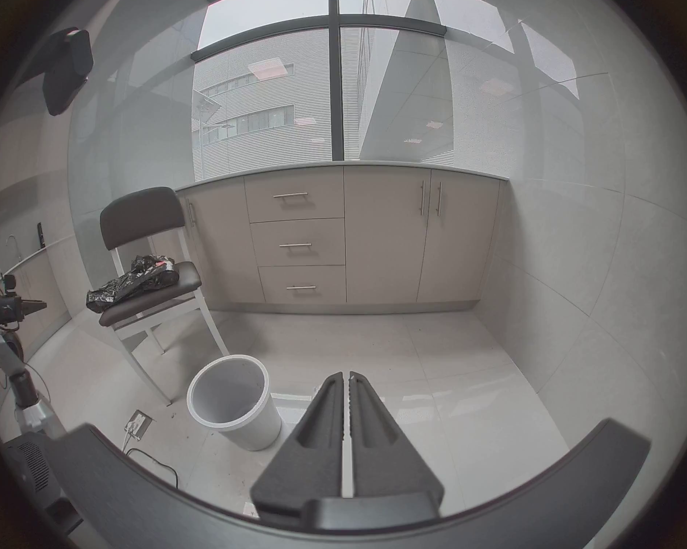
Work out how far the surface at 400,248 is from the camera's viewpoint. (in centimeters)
84.3 centimeters

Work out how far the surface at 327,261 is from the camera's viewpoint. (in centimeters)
88.5 centimeters

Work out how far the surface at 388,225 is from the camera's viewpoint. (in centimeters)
80.0 centimeters

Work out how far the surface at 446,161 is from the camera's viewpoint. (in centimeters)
105.4 centimeters

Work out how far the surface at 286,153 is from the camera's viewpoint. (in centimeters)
113.3 centimeters

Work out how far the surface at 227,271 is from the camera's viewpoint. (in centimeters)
92.8 centimeters

